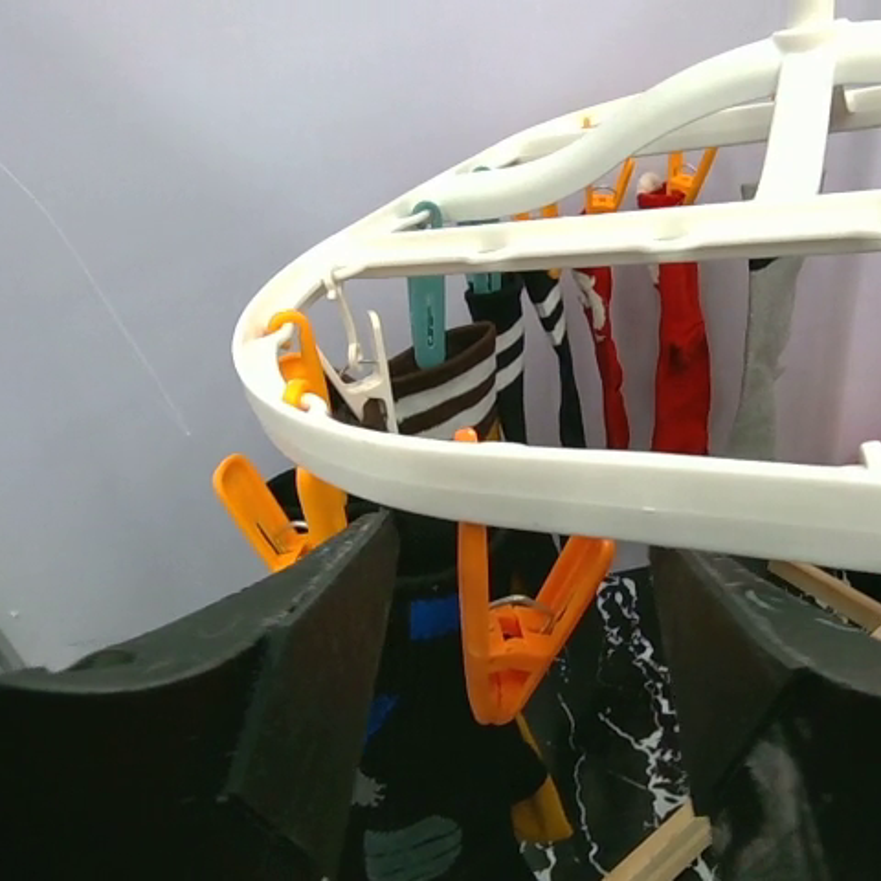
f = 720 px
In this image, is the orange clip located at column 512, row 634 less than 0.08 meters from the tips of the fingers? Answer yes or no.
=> Yes
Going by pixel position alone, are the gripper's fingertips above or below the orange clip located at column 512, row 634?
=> Above
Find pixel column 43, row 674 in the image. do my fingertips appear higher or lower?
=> Higher
